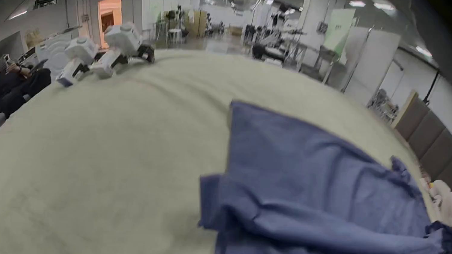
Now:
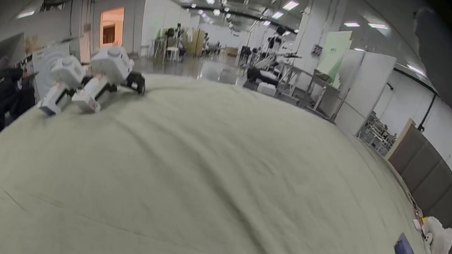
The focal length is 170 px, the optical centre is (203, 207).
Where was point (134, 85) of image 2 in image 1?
[145, 55]
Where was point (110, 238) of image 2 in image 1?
[136, 137]
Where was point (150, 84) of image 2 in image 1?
[158, 55]
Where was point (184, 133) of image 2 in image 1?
[194, 82]
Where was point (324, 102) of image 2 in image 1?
[331, 77]
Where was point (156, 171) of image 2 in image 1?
[173, 101]
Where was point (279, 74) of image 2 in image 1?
[285, 51]
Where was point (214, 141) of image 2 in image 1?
[221, 86]
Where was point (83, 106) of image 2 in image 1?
[101, 73]
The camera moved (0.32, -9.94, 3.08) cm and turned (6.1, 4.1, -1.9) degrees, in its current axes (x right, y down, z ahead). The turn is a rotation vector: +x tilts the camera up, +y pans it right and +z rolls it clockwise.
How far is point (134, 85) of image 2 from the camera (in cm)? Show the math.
In image 1: (145, 55)
Lens distortion: too large to triangulate
Depth ≈ 41.7 cm
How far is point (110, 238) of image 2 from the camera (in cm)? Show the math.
In image 1: (136, 137)
Lens distortion: too large to triangulate
Depth ≈ 15.6 cm
